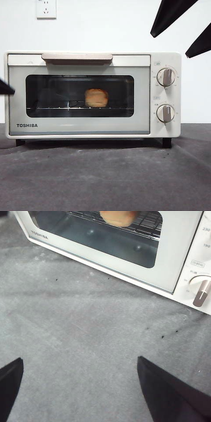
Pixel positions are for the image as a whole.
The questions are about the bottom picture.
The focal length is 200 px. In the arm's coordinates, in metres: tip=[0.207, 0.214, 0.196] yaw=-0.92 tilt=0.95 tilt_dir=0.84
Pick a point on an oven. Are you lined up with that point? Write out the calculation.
Oven: pixel (173, 259)
Where the gripper would land if it went straight down: (112, 404)
Error right in the picture: about 0.093 m
Error up in the picture: about 0.138 m
Picture right, in the arm's axes = (cos(yaw), sin(yaw)) = (cos(-0.92), sin(-0.92)) = (0.606, -0.796)
Picture up, in the arm's axes = (-sin(yaw), cos(yaw)) = (0.796, 0.606)
Move = error right * picture right + error up * picture up = 0.093 * (0.606, -0.796) + 0.138 * (0.796, 0.606) = (0.166, 0.010) m
Target = tip + move = (0.207, 0.214) + (0.166, 0.010) = (0.373, 0.224) m
Length of the move = sqrt(0.166^2 + 0.010^2) = 0.166 m
Lined up (within 0.02 m)? 0.166 >= 0.02, so no
